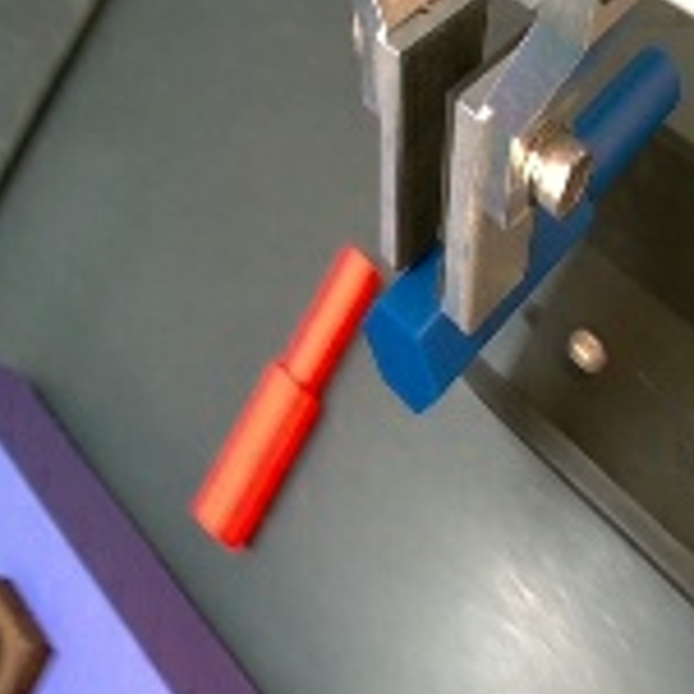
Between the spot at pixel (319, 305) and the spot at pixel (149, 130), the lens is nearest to the spot at pixel (319, 305).
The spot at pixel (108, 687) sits 24 centimetres from the camera.
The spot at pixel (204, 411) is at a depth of 32 centimetres.
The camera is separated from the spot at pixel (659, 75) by 20 centimetres.
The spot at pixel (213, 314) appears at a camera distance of 33 centimetres.
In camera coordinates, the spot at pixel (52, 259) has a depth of 38 centimetres.
